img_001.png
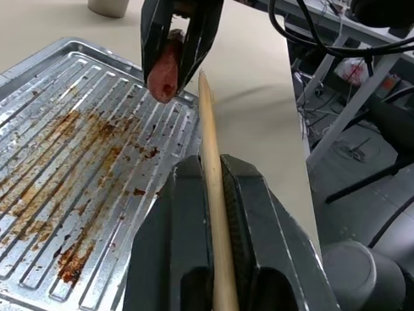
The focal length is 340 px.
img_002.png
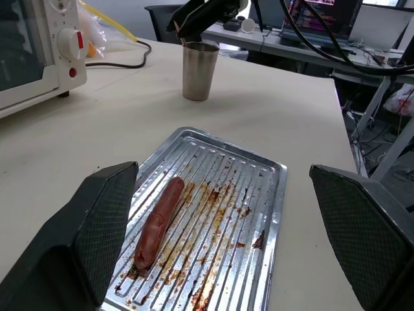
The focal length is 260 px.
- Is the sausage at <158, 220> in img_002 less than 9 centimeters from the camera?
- Nope.
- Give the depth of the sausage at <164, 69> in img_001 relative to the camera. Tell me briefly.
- 18.1 centimeters, roughly.
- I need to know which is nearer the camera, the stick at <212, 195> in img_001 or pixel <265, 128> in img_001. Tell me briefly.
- The stick at <212, 195> in img_001, by the look of it.
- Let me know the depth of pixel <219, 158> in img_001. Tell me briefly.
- Maybe 10.0 centimeters.
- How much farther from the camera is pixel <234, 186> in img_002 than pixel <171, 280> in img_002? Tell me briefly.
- 8.8 centimeters.
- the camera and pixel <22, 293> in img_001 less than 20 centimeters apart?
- Yep.
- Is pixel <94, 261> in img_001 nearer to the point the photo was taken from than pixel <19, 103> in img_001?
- Yep.
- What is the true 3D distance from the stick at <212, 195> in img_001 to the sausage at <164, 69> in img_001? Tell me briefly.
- Roughly 11.7 centimeters in a straight line.
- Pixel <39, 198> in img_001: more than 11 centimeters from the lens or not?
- Yep.
